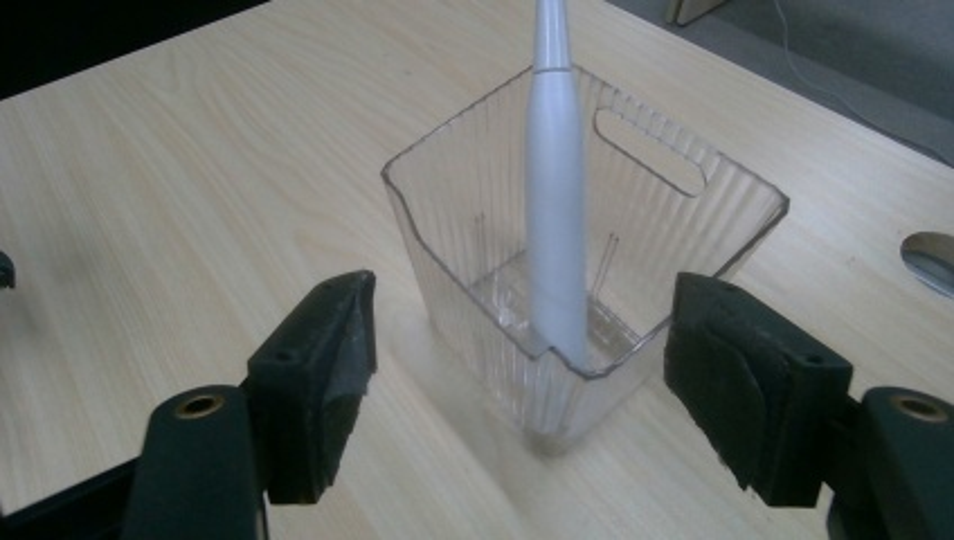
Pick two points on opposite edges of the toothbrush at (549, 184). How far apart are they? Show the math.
True size ≈ 2.2 cm
Edges: (526, 185), (582, 184)
Apparent size = √((582 − 526)² + (185 − 184)²) = 56 px
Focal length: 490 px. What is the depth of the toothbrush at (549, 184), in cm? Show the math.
Distance = focal length × true size ÷ apparent size = 490 × 2.2 ÷ 56 = 19.2 cm
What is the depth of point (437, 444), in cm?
22.6
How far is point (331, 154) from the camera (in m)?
0.338
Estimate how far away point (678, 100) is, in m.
0.370
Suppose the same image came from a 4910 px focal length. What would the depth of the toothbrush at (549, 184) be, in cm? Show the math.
Distance = focal length × true size ÷ apparent size = 4910 × 2.2 ÷ 56 = 192.9 cm
